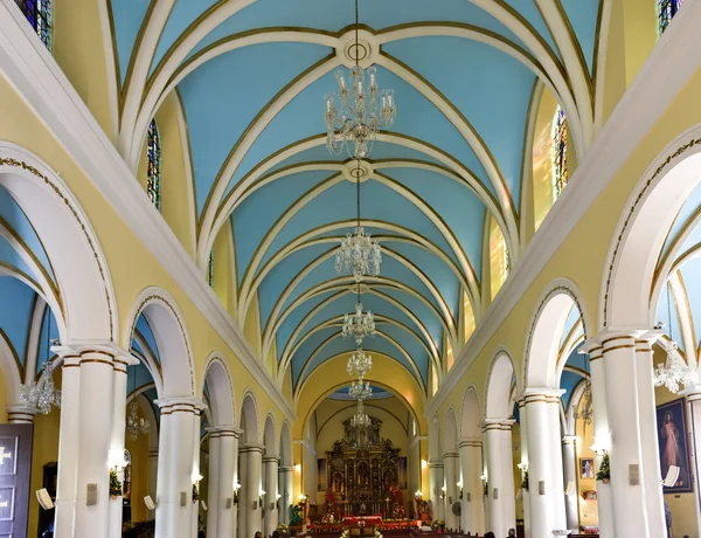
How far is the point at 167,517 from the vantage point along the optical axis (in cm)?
1439

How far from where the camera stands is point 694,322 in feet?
55.7

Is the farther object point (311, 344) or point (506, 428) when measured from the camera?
point (311, 344)

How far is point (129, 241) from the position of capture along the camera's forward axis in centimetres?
1160

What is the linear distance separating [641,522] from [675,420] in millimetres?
10589

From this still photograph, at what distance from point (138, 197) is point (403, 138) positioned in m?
7.19

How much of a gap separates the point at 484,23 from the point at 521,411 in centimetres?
705

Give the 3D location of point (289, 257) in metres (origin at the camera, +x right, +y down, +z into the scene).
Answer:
(-1.76, -0.32, 23.59)

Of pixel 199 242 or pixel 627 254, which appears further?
pixel 199 242

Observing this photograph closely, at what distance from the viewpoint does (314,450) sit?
147ft

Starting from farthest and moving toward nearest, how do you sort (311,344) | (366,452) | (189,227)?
(366,452) > (311,344) > (189,227)

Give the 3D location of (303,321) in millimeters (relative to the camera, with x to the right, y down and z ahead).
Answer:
(-1662, 1826, 28938)

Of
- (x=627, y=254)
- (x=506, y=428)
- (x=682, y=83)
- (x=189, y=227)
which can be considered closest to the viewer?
(x=682, y=83)

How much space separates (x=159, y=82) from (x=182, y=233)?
401cm

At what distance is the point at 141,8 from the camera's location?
1117cm

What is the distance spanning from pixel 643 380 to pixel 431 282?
46.0 feet

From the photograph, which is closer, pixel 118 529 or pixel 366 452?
pixel 118 529

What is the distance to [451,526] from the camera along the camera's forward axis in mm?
27906

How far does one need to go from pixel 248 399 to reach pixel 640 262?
48.4ft

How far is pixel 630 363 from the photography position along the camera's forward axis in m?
10.5

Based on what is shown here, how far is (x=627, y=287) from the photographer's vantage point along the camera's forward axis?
409 inches

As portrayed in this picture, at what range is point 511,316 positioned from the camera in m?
16.8

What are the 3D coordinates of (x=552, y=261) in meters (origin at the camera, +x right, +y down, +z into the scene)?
(3.30, -0.12, 13.50)
